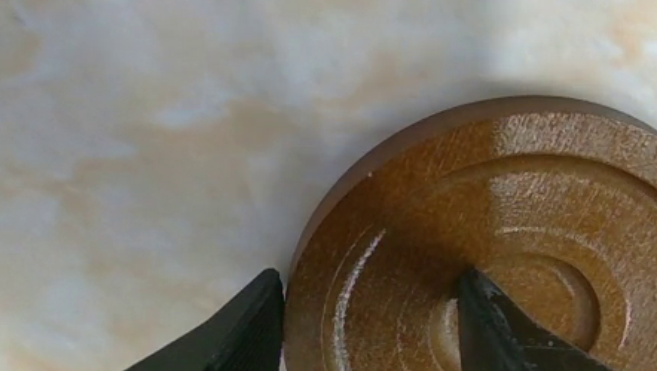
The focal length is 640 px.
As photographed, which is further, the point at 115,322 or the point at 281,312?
the point at 115,322

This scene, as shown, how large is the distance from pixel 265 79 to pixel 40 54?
46mm

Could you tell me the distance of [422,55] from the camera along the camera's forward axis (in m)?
0.131

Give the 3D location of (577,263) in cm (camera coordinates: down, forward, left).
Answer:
(1.7, 14.0, -5.6)

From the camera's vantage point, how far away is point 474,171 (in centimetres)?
13.3

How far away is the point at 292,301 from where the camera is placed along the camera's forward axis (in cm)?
14.5

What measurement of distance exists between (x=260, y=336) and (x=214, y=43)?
5.9cm

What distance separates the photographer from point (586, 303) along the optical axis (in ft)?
0.475

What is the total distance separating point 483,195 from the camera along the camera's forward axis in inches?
5.30

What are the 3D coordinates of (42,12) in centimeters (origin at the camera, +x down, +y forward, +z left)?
(-3.4, 13.1, 5.6)

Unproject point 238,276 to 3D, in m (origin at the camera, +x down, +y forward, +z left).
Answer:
(0.022, 0.154, 0.021)

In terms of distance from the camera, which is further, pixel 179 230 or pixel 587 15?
pixel 179 230

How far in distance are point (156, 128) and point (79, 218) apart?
0.098 feet

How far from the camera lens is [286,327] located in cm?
14.8

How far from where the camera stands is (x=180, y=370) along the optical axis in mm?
89

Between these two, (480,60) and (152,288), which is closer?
(480,60)

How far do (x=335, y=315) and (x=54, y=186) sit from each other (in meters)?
0.069

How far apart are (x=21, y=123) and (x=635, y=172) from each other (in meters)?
0.130

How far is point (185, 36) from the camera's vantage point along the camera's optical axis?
0.432ft

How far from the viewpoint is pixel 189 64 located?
134mm

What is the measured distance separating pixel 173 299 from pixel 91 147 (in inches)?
1.62
